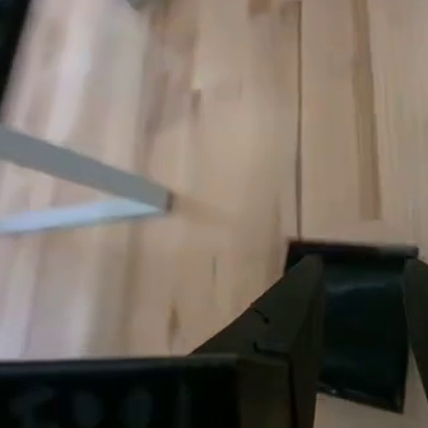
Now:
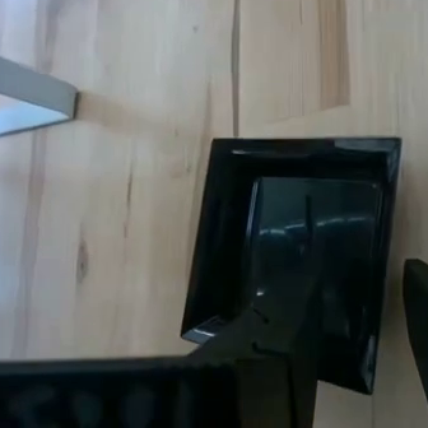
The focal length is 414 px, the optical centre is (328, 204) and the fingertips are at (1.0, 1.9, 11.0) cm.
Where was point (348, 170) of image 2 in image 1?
[381, 265]
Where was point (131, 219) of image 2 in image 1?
[215, 292]
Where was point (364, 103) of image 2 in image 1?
[392, 220]
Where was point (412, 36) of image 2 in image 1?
[423, 177]
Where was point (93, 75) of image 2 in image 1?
[183, 181]
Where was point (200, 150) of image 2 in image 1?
[270, 244]
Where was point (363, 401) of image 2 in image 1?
[395, 424]
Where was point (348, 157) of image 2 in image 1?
[381, 256]
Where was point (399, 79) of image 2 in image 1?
[415, 205]
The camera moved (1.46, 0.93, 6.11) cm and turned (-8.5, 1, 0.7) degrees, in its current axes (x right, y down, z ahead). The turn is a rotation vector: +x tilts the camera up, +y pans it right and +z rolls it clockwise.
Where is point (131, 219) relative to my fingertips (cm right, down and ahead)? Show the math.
Same point in image 1: (215, 292)
Lens distortion: small
With the camera's turn undone = (215, 292) rotated by (8.5, -1, -0.7) degrees = (210, 231)
Shift in x = 210 − 131 = 79 px
Pixels from centre = 210 − 328 = -118 px
Depth = (focal length × move right − pixels from centre × move ahead) / shift = (414 × 1.46 − (-118) × 6.11) / 79 = (604.44 − (-720.98)) / 79 = 1325.42 / 79 = 16.8 cm
Right of the camera = (x − centre x) × depth / focal length = (131 − 328) × 16.8 / 414 = -8.0 cm
Down from the camera = (y − centre y) × depth / focal length = (219 − 204) × 16.8 / 414 = 0.6 cm
From the fingertips = (right, down, depth) − fingertips = (-8.0, 0.6, 16.8) − (1.0, 1.9, 11.0) = (-9.0, -1.3, 5.8) cm
If I closed now, would that point be between the fingertips? no
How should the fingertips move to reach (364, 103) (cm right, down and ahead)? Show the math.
Same point in image 1: (392, 220)
Lens distortion: small
With the camera's turn undone = (392, 220) rotated by (8.5, -1, -0.7) degrees = (385, 158)
Shift in y = 158 − 103 = 55 px
Pixels from centre = 158 − 204 = -46 px
Depth = (focal length × move down − pixels from centre × move ahead) / shift = (414 × 0.93 − (-46) × 6.11) / 55 = (385.02 − (-281.06)) / 55 = 666.08 / 55 = 12.1 cm
Right of the camera = (x − centre x) × depth / focal length = (364 − 328) × 12.1 / 414 = 1.1 cm
Down from the camera = (y − centre y) × depth / focal length = (103 − 204) × 12.1 / 414 = -3.0 cm
From the fingertips = (right, down, depth) − fingertips = (1.1, -3.0, 12.1) − (1.0, 1.9, 11.0) = (0.1, -4.9, 1.1) cm
If I closed now, would that point be between the fingertips? no
